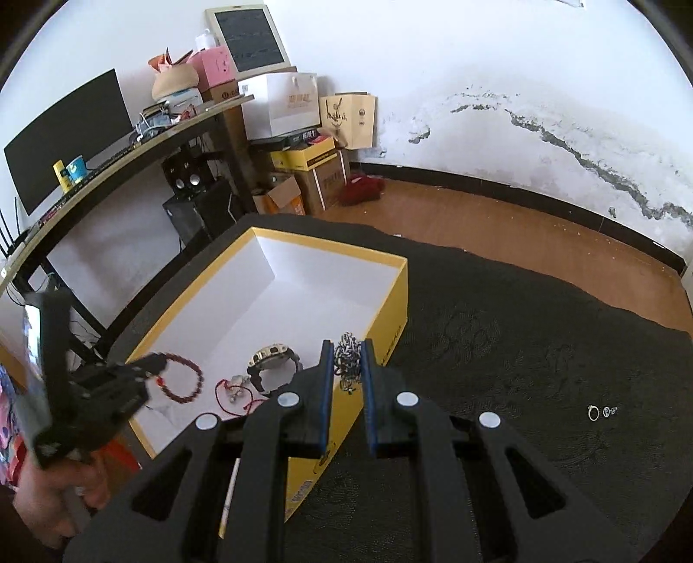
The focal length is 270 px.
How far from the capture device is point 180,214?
40.30 inches

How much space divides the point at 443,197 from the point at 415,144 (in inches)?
14.02

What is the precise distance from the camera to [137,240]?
40.24 inches

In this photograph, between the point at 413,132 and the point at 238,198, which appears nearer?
the point at 238,198

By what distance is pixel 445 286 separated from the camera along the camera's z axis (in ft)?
1.25

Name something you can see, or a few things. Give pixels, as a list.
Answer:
- ring (594, 412)
- bunched silver chain (349, 362)

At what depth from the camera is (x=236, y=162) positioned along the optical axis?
872 mm

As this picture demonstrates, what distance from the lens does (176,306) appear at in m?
0.29

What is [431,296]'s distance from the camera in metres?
0.37

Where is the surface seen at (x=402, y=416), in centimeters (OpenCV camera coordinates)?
(1.6, 3.9, 7.0)

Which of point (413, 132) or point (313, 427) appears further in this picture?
point (413, 132)

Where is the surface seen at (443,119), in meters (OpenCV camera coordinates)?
(0.506, -0.878, 1.164)

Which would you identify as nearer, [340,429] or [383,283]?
[340,429]

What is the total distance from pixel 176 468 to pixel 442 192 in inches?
62.87

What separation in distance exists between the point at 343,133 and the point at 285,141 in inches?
17.63

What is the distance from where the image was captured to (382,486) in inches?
8.28

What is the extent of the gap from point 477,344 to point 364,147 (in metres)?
1.41

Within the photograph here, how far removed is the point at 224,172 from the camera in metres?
1.28
